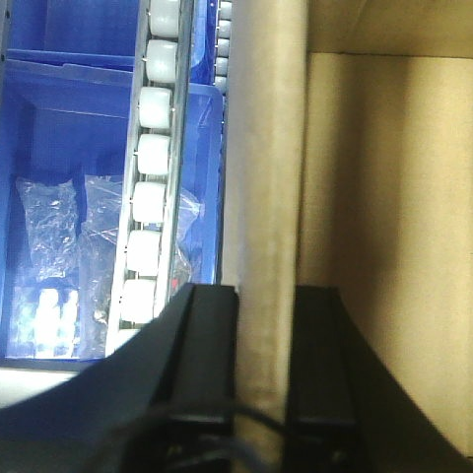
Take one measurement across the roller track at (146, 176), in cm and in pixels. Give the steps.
Actual span ≈ 4.3 cm
Endpoints: (125, 174), (179, 180)
Span in pixels = sqrt((179 - 125)^2 + (180 - 174)^2) = 54 px
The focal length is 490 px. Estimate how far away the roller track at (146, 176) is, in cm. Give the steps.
Depth = focal length * actual span / span in pixels = 490 * 4.3 / 54 = 39.0 cm
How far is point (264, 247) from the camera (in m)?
0.087
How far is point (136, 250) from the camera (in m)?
0.354
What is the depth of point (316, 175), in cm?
31.4
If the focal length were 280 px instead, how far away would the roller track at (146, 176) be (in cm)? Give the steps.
Depth = focal length * actual span / span in pixels = 280 * 4.3 / 54 = 22.3 cm
